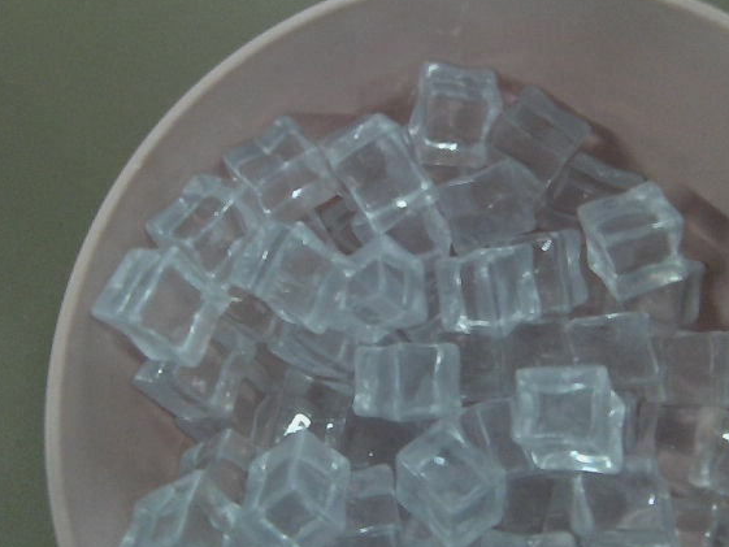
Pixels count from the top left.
Prompt: In this picture, how far from the camera is pixel x=617, y=90 in metres? Digits only.
Response: 0.170

Prompt: What's the distance to pixel x=321, y=464 from the camera position in metres? Digits only.
Response: 0.161

Prompt: Pixel x=463, y=101: more than 0.076 meters from the lens or not? Answer yes or no.
Response: Yes.

Prompt: Give me the direct distance from pixel x=463, y=101 to pixel x=174, y=300. (in metres) Digits only.
Response: 0.099

Prompt: Checking: how far is pixel x=617, y=90 from pixel x=286, y=476 in metres? Digits only.
Response: 0.139

Prompt: In terms of depth, which comes first from the camera: pixel x=286, y=476 or pixel x=69, y=200?
Response: pixel x=286, y=476

